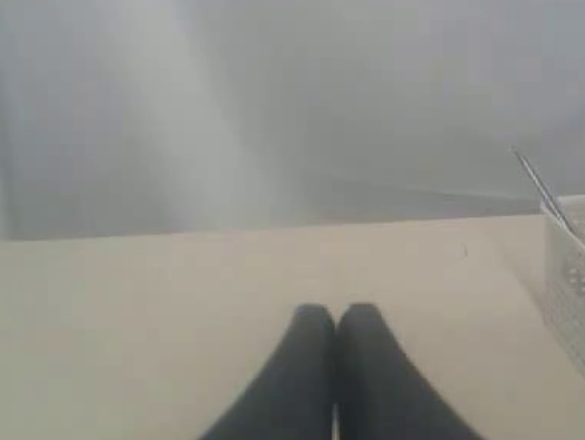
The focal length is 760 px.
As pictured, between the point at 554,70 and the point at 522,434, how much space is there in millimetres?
502

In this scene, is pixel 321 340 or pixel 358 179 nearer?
pixel 321 340

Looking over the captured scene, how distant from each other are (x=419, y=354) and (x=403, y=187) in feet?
1.304

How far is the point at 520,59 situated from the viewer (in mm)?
814

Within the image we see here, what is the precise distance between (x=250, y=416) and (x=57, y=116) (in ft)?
2.428

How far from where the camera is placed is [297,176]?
86.7 cm

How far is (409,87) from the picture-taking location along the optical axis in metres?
0.821

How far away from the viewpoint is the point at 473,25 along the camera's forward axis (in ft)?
2.577

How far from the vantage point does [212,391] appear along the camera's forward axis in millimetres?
494

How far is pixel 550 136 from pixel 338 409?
842 mm

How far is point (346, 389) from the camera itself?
0.095 metres

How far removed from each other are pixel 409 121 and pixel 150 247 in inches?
12.99

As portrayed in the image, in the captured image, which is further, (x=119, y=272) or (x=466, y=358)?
(x=119, y=272)

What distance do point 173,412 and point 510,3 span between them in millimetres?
544

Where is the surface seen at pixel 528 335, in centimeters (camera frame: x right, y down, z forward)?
(17.1, 8.4, 54.9)

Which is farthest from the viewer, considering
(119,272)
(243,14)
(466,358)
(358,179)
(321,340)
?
(358,179)

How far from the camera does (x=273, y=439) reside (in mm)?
78

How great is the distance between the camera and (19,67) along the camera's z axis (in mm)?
745

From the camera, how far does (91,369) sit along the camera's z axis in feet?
1.708

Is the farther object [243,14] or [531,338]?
[243,14]

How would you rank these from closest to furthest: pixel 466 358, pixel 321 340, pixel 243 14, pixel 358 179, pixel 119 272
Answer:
pixel 321 340 → pixel 466 358 → pixel 119 272 → pixel 243 14 → pixel 358 179

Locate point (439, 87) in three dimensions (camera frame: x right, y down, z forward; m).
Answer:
(0.162, -0.147, 0.825)

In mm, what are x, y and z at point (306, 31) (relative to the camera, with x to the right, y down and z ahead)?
(14, -194, 771)
